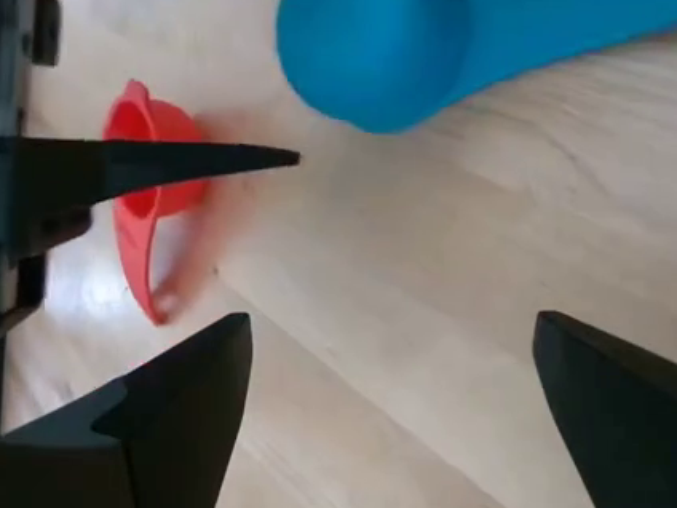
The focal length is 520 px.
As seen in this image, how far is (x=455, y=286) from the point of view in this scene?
169 millimetres

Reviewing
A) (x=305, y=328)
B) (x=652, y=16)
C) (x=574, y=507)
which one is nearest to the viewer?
(x=652, y=16)

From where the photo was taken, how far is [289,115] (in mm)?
215

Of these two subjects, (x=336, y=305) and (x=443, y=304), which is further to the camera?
(x=336, y=305)

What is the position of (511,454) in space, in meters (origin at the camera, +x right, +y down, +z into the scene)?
(0.054, 0.062, 0.160)

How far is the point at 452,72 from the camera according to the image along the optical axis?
0.157 m

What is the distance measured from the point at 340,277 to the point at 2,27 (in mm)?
134

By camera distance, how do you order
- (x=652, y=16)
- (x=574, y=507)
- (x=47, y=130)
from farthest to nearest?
(x=47, y=130)
(x=574, y=507)
(x=652, y=16)

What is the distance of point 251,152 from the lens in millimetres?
161

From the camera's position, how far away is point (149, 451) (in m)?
0.064

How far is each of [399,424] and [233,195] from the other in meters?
0.128

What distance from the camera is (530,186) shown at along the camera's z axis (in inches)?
5.86

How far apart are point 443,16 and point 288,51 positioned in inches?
2.12

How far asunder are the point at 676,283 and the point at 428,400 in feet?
0.281

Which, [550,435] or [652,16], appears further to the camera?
[550,435]

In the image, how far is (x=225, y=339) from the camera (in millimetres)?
90

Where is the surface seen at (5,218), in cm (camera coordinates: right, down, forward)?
(-8.5, -0.9, 13.0)

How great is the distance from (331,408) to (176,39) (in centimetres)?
20.2

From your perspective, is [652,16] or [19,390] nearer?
[652,16]

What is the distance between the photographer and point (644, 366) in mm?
77

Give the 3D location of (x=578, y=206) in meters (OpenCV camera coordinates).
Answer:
(0.066, -0.013, 0.141)

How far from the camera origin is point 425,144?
0.563 ft

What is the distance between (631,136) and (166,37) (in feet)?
0.774
